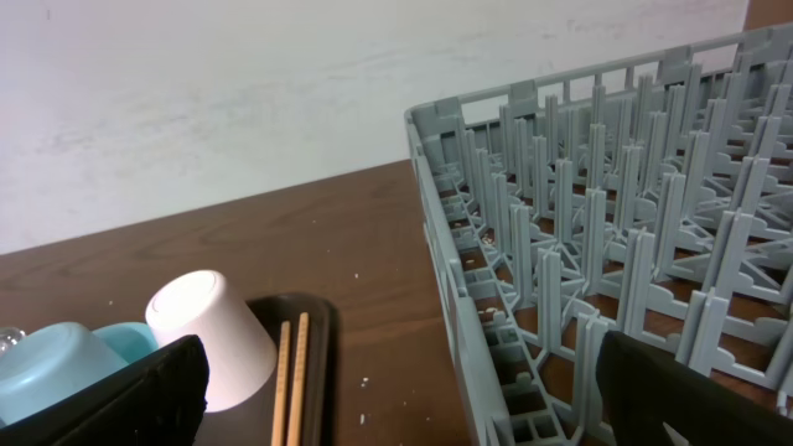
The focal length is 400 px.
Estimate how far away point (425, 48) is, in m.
0.544
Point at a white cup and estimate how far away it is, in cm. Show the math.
Position in the image: (196, 307)
Opposite edges: (171, 281), (253, 393)
Size in the image = √((253 − 171)² + (393 − 281)²) = 139 px
True size ≈ 10.2 cm
Depth = focal length × true size ÷ size in the image = 400 × 10.2 ÷ 139 = 29.4 cm
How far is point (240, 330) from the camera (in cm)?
28.5
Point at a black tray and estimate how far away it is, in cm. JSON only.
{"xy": [240, 425], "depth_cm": 27.7}
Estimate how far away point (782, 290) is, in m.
0.263
